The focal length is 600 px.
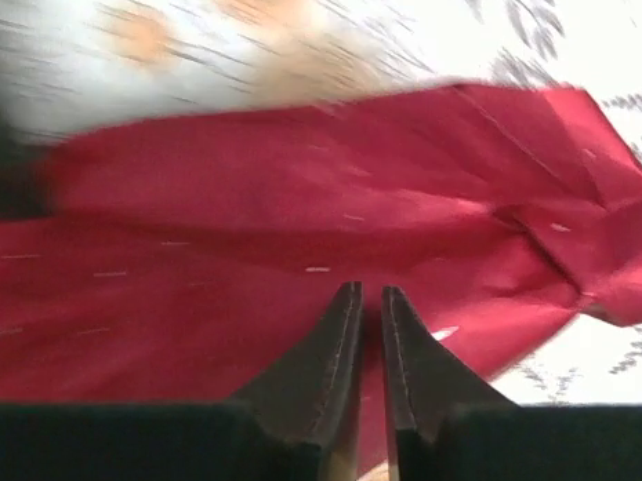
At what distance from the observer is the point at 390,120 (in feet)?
0.571

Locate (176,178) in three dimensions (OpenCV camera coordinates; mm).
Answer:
(-41, -18, 176)

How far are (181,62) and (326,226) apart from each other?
2.52 inches

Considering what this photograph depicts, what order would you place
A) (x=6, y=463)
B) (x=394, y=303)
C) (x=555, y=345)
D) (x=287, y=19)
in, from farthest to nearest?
(x=555, y=345) → (x=287, y=19) → (x=394, y=303) → (x=6, y=463)

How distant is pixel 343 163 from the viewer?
17.5 centimetres

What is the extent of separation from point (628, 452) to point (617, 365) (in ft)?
0.644

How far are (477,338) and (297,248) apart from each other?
0.204 feet

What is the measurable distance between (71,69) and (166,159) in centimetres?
3.8

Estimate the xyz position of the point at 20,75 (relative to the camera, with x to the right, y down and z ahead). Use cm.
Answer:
(-8.6, -4.8, 17.9)

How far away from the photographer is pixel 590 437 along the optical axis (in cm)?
3.2

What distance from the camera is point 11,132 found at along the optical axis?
0.180 m

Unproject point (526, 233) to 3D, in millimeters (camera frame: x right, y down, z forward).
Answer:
(63, -2, 177)

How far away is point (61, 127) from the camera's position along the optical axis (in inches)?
7.18

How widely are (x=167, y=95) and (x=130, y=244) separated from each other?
1.78 inches

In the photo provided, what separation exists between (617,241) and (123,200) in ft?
0.486

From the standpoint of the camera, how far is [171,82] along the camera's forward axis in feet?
0.586

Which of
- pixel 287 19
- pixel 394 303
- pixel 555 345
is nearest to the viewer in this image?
pixel 394 303

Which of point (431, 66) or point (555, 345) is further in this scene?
point (555, 345)

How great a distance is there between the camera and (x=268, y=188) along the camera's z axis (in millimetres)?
176

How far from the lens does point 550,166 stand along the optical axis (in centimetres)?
17.3

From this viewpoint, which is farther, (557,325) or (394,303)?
(557,325)

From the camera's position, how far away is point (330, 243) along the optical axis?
0.180 metres
